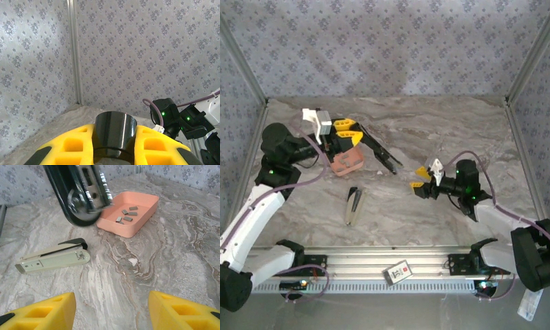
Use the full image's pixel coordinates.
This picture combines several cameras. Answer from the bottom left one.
> How long would a straight line from the staples near 127,219 to the salmon tray near 113,227 be?
1) 77 millimetres
2) 19 millimetres
3) 49 millimetres
4) 31 millimetres
1
> How long would a straight line from the surface at 94,272 to the surface at 210,240 be?
1) 516 millimetres
2) 276 millimetres
3) 148 millimetres
4) 965 millimetres
2
> How long would a straight line from the surface at 185,306 to the surface at 50,229 be?
1) 41 millimetres
2) 193 millimetres
3) 89 millimetres
4) 418 millimetres
4
> How long would a straight line from the surface at 13,172 to the surface at 117,238 be?
1) 1179 millimetres
2) 812 millimetres
3) 559 millimetres
4) 1714 millimetres
3
> The surface at 13,172 is how far from the camera?
1) 1003 millimetres
2) 560 millimetres
2
> Quick one: the staples near 127,219 or the surface at 210,240, which is farther out from the camera?
1) the staples near 127,219
2) the surface at 210,240
1
> Depth estimate for the surface at 75,281, please.
1) 431 millimetres
2) 264 millimetres
3) 162 millimetres
4) 703 millimetres
2
> The salmon tray near 113,227 — depth?
1) 205 millimetres
2) 560 millimetres
3) 124 millimetres
4) 339 millimetres
4
